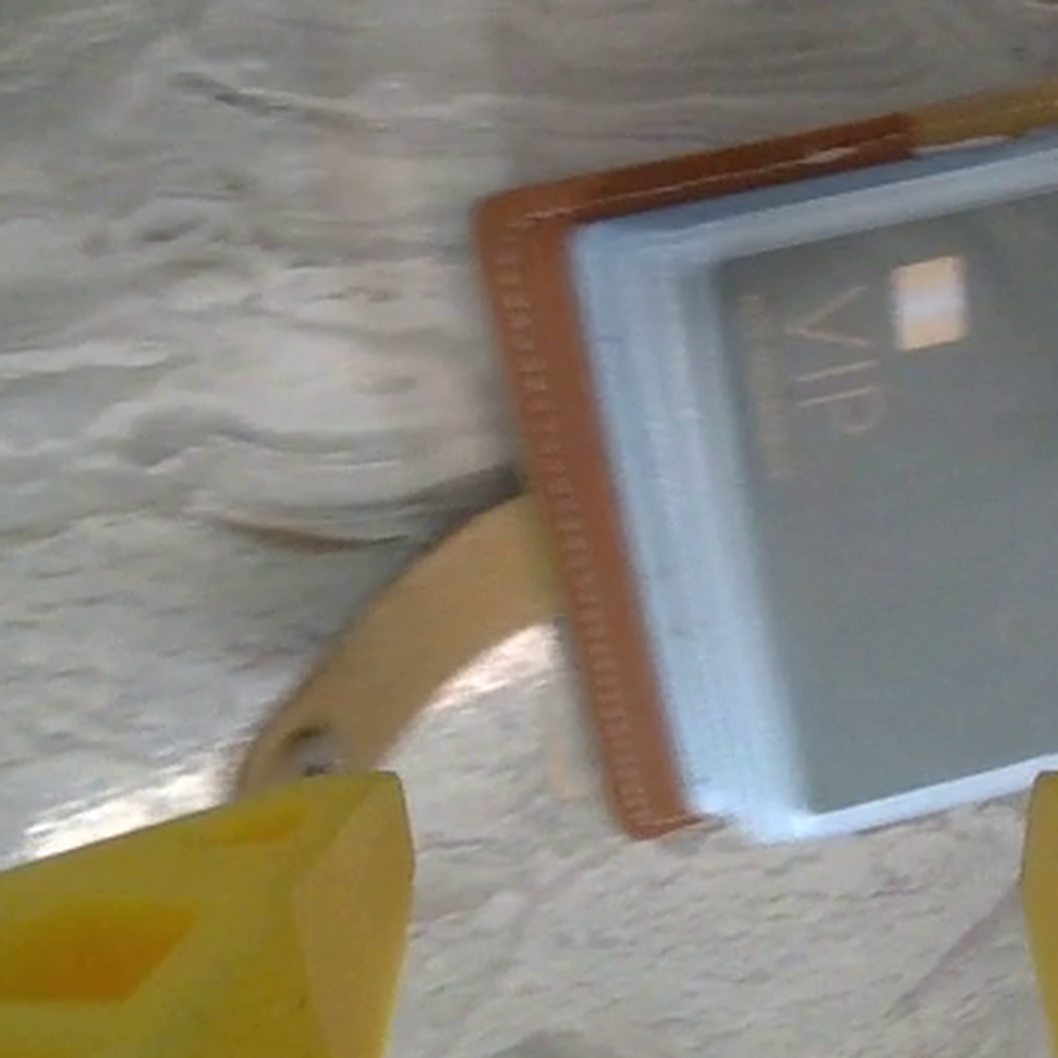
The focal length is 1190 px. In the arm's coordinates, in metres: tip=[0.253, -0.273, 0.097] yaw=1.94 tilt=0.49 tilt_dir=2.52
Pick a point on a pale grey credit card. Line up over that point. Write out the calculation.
Pale grey credit card: at (932, 373)
Spot straight below the gripper: (483, 552)
Error right in the picture: about 0.051 m
Error up in the picture: about 0.026 m
Picture right, in the arm's axes = (cos(yaw), sin(yaw)) = (cos(1.94), sin(1.94)) = (-0.361, 0.933)
Picture up, in the arm's axes = (-sin(yaw), cos(yaw)) = (-0.933, -0.361)
Move = error right * picture right + error up * picture up = 0.051 * (-0.361, 0.933) + 0.026 * (-0.933, -0.361) = (-0.043, 0.038) m
New position = tip + move = (0.253, -0.273) + (-0.043, 0.038) = (0.210, -0.235) m
Distance to move = sqrt((-0.043)^2 + 0.038^2) = 0.057 m
Lined up before the move (within 0.02 m)? 0.057 >= 0.02, so no
